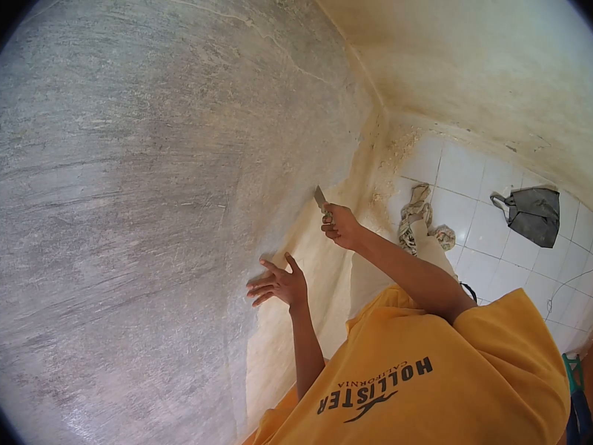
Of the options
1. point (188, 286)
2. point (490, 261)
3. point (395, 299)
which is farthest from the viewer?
point (490, 261)

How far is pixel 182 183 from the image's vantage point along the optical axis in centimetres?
26.4

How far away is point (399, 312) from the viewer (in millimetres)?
412

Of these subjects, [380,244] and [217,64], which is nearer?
[217,64]

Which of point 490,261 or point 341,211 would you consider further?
point 490,261

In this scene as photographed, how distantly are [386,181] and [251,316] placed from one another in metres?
1.157

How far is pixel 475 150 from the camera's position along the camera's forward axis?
1012 mm

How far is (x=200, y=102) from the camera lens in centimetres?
23.8

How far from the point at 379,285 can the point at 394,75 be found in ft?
2.448

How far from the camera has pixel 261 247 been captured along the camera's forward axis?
0.489 meters

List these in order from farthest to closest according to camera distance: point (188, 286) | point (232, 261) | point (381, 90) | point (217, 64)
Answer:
point (381, 90)
point (232, 261)
point (188, 286)
point (217, 64)

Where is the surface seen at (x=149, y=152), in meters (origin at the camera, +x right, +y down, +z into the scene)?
(-0.163, -0.079, 0.206)

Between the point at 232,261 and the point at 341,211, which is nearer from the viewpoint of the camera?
the point at 232,261

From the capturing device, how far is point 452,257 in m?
1.185

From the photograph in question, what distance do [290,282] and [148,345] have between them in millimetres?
370

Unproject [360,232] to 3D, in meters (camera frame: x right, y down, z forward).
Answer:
(0.134, 0.020, 0.467)

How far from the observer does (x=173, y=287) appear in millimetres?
298

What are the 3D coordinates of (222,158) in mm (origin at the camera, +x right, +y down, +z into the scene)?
(-108, -93, 311)

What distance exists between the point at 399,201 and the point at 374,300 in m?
0.912

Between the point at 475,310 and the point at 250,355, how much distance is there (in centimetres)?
63.0

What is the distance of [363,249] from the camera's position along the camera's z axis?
456mm

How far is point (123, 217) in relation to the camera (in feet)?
0.657

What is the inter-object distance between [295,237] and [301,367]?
34.2 cm
